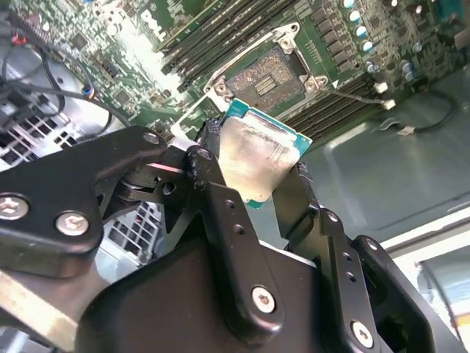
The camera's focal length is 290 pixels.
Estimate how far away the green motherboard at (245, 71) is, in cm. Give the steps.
Real size ≈ 34.1 cm
Opposite edges: (89, 71), (454, 71)
Size in the image = 454 - 89 = 365 px
Distance = focal length × real size / size in the image = 290 × 34.1 / 365 = 27.1 cm
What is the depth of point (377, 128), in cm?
28.6
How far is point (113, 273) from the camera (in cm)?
31.8
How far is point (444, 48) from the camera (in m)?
0.256
